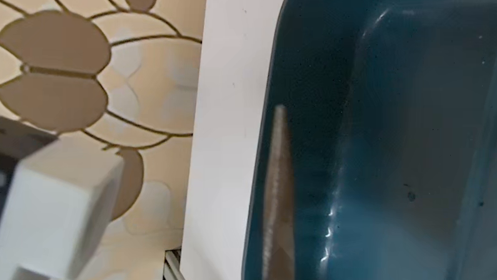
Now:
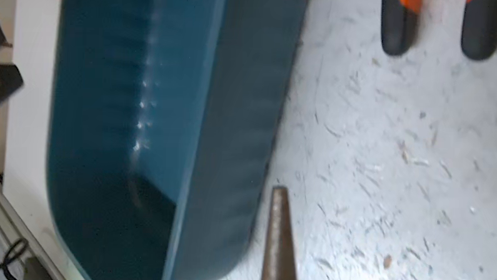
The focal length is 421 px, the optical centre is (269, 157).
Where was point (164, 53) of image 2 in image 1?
[356, 163]
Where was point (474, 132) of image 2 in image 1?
out of view
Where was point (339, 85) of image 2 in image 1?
out of view
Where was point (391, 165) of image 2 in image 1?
out of view
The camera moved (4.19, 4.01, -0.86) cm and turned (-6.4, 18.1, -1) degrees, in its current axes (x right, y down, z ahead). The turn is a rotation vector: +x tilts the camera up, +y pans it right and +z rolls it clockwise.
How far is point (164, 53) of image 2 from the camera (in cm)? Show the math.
Same point in image 1: (356, 163)
Lens distortion: small, but non-square pixels can throw off triangulation
Estimated depth ~ 29.5 cm
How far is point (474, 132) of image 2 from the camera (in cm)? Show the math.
Same point in image 1: out of view, so can't triangulate
Estimated depth ~ 16.3 cm
